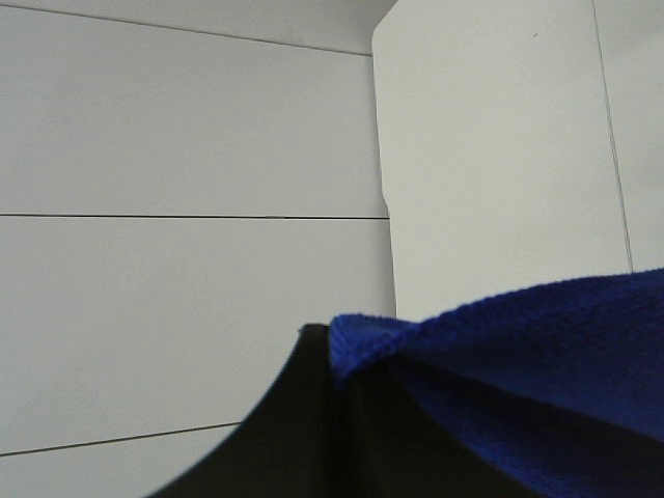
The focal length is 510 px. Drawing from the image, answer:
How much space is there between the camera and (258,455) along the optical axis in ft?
0.222

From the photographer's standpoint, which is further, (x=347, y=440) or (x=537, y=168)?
(x=537, y=168)

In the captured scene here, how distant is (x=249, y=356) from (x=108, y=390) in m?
0.259

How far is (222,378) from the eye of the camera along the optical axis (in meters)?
1.004

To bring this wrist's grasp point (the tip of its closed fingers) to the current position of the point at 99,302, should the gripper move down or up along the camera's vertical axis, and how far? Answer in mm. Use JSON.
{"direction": "down", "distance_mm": 108}

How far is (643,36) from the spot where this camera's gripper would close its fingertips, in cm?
63.4

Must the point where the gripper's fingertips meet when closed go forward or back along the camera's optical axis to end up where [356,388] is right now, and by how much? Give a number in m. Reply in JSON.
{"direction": "back", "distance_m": 0.033}

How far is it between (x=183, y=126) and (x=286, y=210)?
275mm

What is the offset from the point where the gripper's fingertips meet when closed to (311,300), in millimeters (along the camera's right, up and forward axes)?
(-39, -127, 975)

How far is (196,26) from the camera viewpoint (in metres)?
1.110

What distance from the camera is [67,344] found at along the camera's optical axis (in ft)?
3.014

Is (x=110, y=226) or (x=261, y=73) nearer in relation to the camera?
(x=110, y=226)

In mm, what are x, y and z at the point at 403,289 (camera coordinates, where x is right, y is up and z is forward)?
(159, -139, 1116)

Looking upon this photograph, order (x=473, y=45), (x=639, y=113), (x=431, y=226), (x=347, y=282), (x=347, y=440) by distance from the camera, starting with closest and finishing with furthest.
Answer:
(x=347, y=440)
(x=639, y=113)
(x=473, y=45)
(x=431, y=226)
(x=347, y=282)

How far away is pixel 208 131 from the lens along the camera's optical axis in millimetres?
1077

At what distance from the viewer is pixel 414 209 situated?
3.493 ft

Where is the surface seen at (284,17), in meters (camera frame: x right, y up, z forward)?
(-0.105, 0.484, 1.192)

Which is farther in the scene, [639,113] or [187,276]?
[187,276]

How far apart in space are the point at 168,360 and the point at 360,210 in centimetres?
51.6

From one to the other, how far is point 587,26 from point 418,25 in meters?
0.438

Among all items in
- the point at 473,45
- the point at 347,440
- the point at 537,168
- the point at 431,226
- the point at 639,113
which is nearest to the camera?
the point at 347,440

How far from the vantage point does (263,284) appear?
3.489 ft

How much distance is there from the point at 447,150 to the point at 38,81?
781mm

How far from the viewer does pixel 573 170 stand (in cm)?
68.2

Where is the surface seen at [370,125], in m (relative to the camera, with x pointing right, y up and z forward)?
(0.097, 0.242, 1.223)

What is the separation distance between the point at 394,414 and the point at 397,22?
115.0 cm

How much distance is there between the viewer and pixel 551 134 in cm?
71.6
